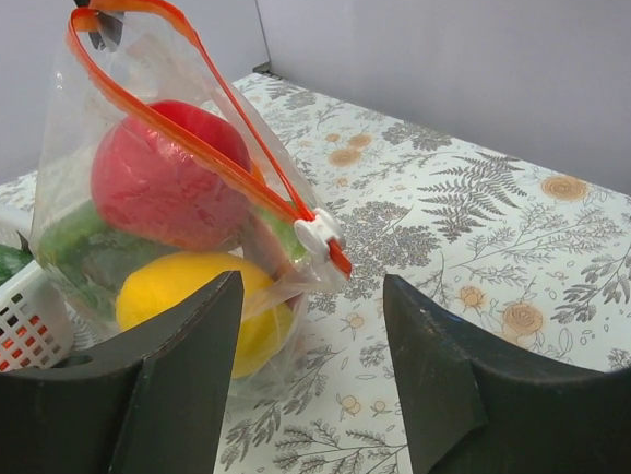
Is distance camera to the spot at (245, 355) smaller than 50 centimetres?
yes
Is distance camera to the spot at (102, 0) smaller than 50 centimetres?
yes
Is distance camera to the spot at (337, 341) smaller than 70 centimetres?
yes
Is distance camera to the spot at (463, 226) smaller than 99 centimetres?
yes
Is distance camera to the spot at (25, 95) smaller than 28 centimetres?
no
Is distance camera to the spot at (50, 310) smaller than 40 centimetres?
yes
